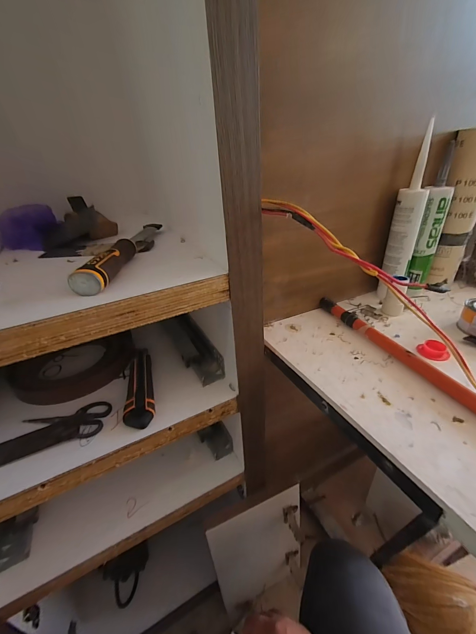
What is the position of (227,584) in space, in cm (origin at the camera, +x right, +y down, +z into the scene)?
(-2.6, 66.4, 69.5)

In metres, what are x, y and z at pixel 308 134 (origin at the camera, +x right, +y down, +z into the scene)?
(0.104, -0.269, 0.414)

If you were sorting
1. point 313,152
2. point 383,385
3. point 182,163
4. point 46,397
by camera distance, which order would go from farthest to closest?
point 182,163, point 46,397, point 313,152, point 383,385

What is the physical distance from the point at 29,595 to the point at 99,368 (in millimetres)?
359

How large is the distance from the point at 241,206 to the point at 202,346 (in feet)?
1.002

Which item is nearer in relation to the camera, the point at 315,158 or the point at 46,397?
the point at 315,158

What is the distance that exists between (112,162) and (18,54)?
9.15 inches

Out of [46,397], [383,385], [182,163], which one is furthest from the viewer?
[182,163]

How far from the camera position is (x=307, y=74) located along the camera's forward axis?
1.235ft

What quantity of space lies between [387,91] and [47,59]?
0.652 m

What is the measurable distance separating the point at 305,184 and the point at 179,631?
1.091m

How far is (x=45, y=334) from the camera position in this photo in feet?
0.925

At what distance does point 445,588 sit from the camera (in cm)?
60.8

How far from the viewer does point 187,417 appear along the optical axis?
0.436 metres

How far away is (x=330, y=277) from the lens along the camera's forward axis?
55.8 centimetres

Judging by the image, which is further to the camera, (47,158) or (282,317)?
(47,158)

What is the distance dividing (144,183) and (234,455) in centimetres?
67.0

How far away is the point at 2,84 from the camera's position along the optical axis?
0.556 m

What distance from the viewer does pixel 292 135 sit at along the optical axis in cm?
40.4

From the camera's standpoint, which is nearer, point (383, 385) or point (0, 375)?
point (383, 385)

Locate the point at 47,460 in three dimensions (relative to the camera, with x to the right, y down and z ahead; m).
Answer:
(-0.264, 0.199, 0.390)

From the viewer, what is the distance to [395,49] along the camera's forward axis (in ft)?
1.413

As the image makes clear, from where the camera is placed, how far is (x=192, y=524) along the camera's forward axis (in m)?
0.853
